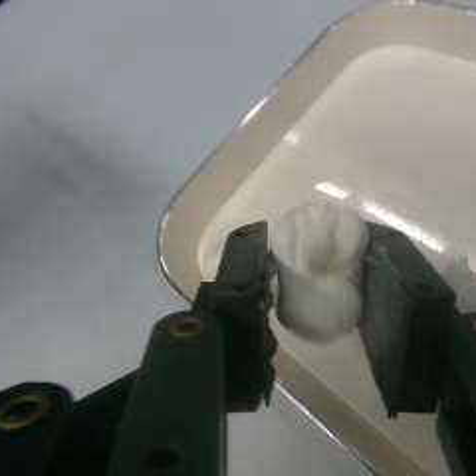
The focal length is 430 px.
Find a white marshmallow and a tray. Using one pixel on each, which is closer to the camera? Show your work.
White marshmallow: at (318, 288), depth ≈ 9.1 cm
Tray: at (248, 127), depth ≈ 17.6 cm
Compare the depths: 9.1 < 17.6
Closer to the camera: white marshmallow
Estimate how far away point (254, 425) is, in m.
0.137
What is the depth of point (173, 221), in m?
0.167
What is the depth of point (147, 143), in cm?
21.8
